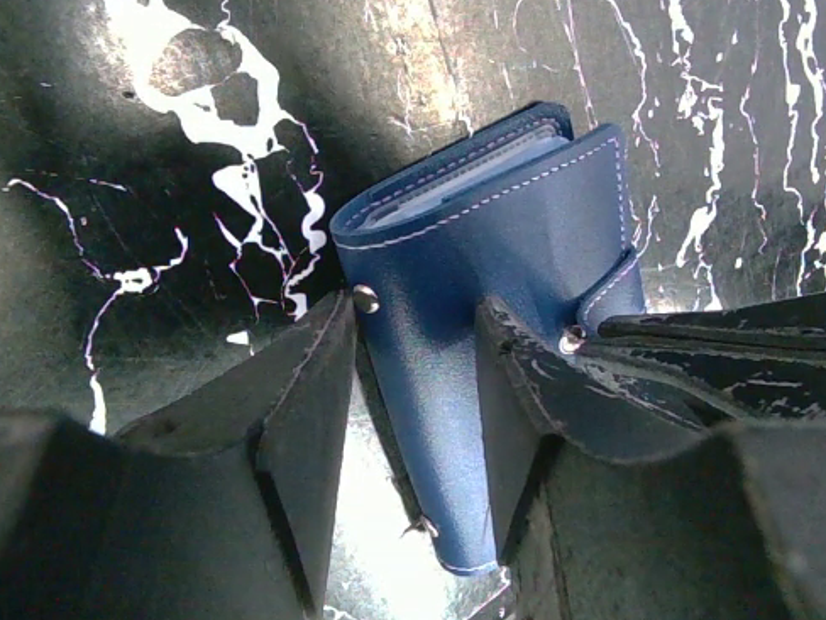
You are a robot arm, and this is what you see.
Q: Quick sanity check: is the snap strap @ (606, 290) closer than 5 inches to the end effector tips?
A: yes
